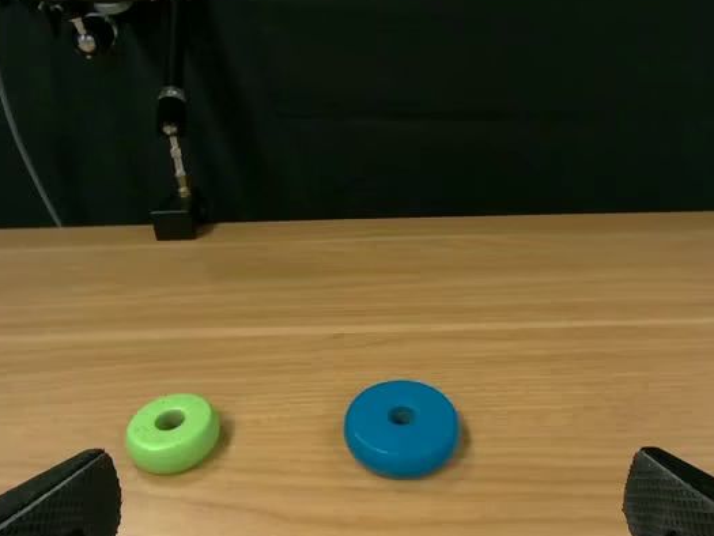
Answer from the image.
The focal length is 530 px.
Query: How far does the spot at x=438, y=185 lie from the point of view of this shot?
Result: 73 cm, roughly.
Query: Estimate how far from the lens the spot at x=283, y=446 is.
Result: Around 32 cm.
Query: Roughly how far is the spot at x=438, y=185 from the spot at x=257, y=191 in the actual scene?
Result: Around 25 cm, point to point.
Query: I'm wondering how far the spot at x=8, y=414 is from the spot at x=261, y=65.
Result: approx 49 cm
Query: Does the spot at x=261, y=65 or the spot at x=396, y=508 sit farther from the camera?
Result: The spot at x=261, y=65 is the farther one.
